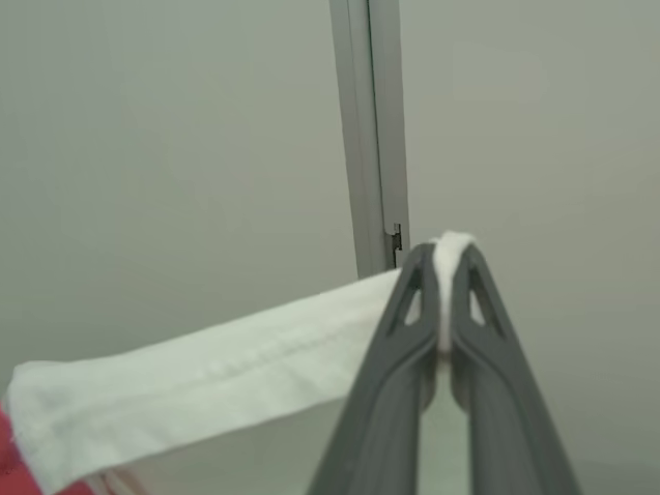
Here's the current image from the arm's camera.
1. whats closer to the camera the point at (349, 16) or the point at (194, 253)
point at (349, 16)
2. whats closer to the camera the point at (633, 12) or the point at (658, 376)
point at (633, 12)
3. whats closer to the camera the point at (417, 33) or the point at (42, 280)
point at (417, 33)
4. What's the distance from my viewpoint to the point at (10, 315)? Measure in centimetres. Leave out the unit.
86.6
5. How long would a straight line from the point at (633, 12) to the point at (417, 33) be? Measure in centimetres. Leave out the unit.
21.3
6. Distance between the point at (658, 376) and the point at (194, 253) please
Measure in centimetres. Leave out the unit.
61.0
